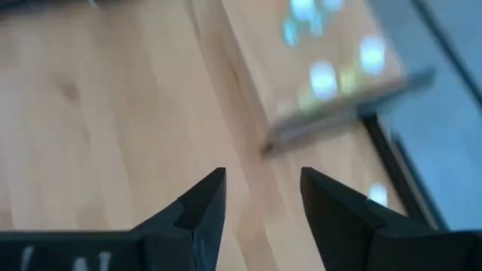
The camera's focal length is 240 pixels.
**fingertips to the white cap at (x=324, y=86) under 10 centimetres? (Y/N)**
N

